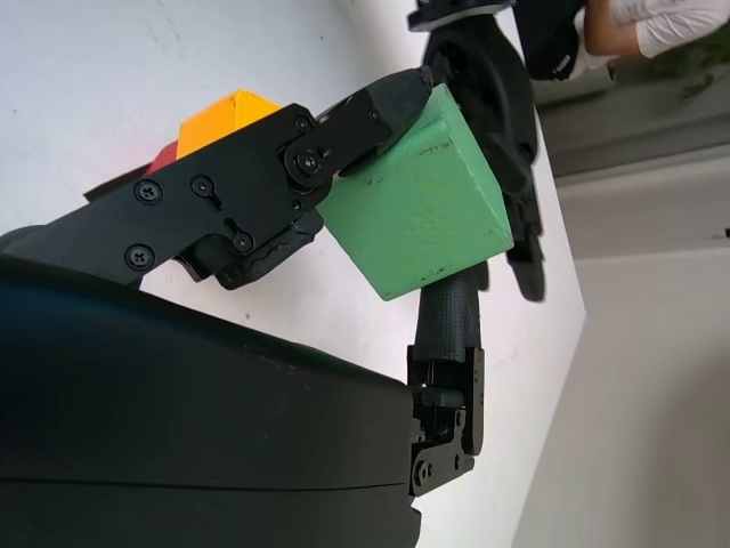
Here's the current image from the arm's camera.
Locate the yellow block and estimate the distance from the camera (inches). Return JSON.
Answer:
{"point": [222, 118], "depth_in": 7.6}
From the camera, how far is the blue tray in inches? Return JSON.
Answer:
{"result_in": null}
